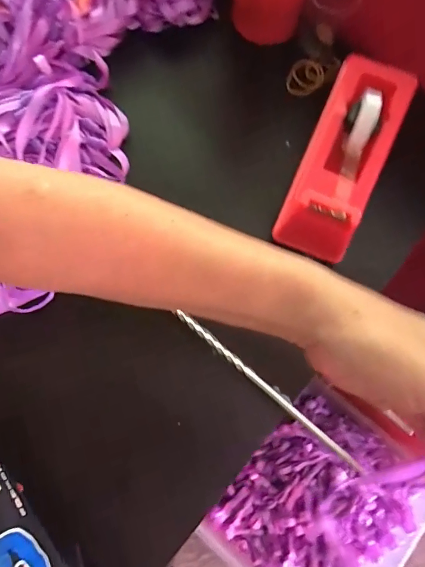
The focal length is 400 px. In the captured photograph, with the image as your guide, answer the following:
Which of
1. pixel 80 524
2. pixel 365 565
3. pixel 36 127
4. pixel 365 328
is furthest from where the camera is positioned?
pixel 365 565

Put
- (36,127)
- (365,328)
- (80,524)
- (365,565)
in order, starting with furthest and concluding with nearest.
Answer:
(365,565) > (36,127) > (80,524) > (365,328)

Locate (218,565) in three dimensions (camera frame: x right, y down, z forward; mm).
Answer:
(14, 661, 929)

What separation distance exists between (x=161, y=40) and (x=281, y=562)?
0.711 meters

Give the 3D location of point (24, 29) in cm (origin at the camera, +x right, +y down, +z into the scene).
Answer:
(-17.1, -23.1, 35.7)

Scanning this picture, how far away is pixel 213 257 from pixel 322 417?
531mm

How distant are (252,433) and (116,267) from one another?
6.81 inches

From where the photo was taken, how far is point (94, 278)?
0.220m

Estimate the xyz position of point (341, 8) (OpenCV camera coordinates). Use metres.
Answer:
(0.124, -0.264, 0.387)

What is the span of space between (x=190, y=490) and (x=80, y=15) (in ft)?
1.385

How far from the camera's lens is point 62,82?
1.122ft

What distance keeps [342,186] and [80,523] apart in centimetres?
31.7

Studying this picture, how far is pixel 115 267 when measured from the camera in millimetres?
212

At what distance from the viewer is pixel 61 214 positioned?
0.202 meters

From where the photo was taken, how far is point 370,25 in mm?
395

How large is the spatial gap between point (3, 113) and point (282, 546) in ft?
2.211

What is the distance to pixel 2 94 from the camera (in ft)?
1.175

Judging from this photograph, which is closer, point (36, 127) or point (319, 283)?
point (319, 283)

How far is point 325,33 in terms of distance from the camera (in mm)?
410

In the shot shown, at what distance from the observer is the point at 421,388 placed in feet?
0.615

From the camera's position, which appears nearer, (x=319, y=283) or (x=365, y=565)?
(x=319, y=283)

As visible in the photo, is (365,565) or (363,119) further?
(365,565)

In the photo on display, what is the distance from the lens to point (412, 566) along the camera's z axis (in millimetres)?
1019
